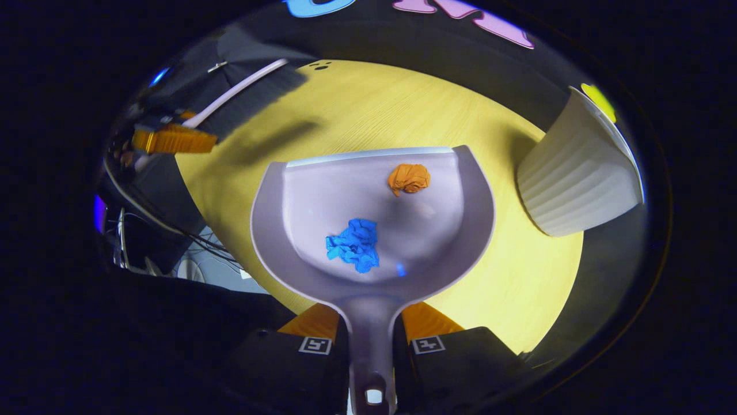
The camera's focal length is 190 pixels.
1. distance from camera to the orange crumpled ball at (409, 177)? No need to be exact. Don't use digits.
One hundred fifty-seven millimetres.
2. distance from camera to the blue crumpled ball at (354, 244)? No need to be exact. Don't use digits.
One hundred fifty-four millimetres.
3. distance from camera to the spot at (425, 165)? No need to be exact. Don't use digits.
One hundred sixty-two millimetres.
